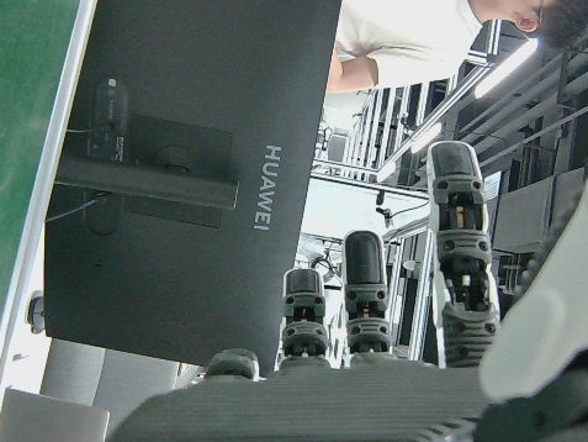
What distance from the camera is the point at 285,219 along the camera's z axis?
0.713m

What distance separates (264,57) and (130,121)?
17.7cm

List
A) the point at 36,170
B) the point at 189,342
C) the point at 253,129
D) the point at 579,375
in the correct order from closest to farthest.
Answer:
the point at 579,375, the point at 36,170, the point at 253,129, the point at 189,342

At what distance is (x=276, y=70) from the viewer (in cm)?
66.3

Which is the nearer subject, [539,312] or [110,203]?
[539,312]

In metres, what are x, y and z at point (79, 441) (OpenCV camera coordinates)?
(-0.272, 0.280, 0.741)

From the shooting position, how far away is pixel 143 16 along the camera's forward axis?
65.5cm

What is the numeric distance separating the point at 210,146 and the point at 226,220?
0.305ft

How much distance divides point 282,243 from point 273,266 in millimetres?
33

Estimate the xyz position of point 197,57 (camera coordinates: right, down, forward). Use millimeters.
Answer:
(-109, -187, 662)

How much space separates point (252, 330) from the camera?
760 millimetres

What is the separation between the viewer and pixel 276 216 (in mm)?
712

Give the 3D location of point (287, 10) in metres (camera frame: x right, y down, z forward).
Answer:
(-0.007, -0.237, 0.646)

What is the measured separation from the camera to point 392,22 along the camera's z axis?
1.431 m

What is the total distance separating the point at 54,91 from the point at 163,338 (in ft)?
1.830

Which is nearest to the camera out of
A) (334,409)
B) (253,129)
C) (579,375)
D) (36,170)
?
(579,375)

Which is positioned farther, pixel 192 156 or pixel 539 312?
pixel 192 156

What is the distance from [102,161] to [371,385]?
579mm

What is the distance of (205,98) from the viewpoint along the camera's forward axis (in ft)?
2.211

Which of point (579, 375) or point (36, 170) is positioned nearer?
point (579, 375)

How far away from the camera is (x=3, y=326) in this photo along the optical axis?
0.816 feet

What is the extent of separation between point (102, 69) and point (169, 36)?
0.288 feet

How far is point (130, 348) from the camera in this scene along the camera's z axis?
2.556ft
